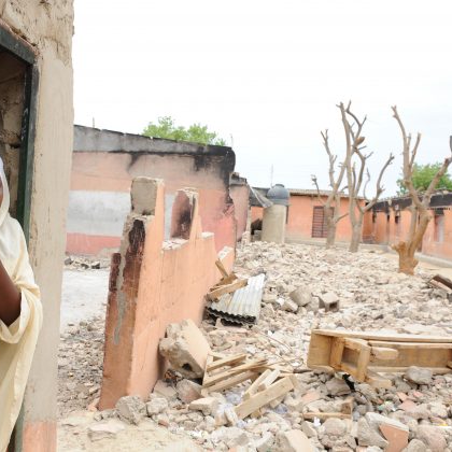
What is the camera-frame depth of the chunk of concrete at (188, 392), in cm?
461.1
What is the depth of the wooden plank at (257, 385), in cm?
461.3
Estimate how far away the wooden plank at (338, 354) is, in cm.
478.5
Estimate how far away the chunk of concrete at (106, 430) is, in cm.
371.9
